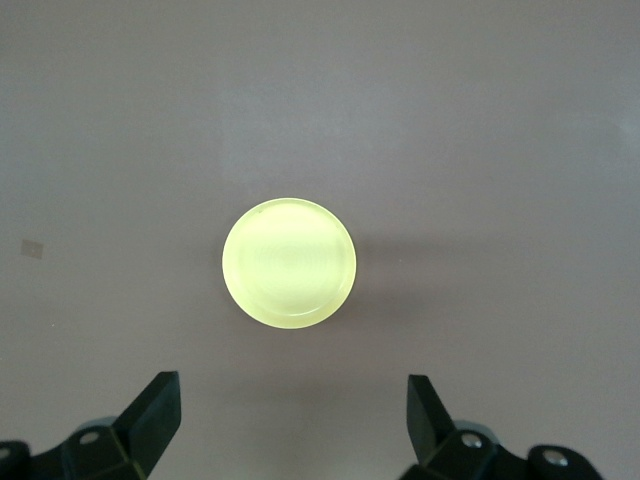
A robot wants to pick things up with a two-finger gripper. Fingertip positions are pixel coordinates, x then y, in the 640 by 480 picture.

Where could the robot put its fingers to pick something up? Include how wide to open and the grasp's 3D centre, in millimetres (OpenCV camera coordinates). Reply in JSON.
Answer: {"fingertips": [[219, 274], [251, 272]], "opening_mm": 47, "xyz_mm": [-124, 46, 553]}

